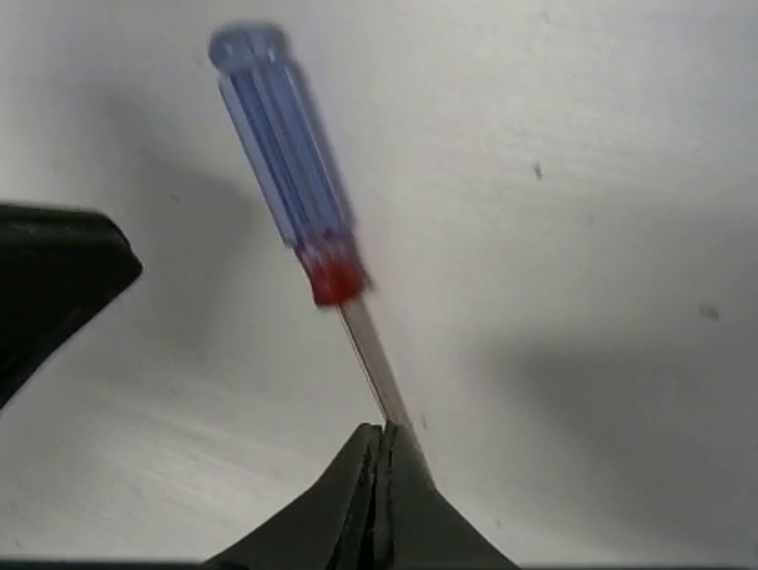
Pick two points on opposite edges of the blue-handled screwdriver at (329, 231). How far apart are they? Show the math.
Physical size ≈ 1.9 cm
Endpoints: (290, 248), (352, 222)
Size in the image = √((352 − 290)² + (248 − 222)²) = 67 px
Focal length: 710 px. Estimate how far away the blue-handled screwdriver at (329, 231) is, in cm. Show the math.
Depth = focal length × physical size / size in the image = 710 × 1.9 / 67 = 20.1 cm
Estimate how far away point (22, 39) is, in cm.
20.8
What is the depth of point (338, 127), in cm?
18.1
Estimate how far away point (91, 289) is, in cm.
15.3
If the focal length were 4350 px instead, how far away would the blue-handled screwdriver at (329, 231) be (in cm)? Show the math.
Depth = focal length × physical size / size in the image = 4350 × 1.9 / 67 = 123.4 cm
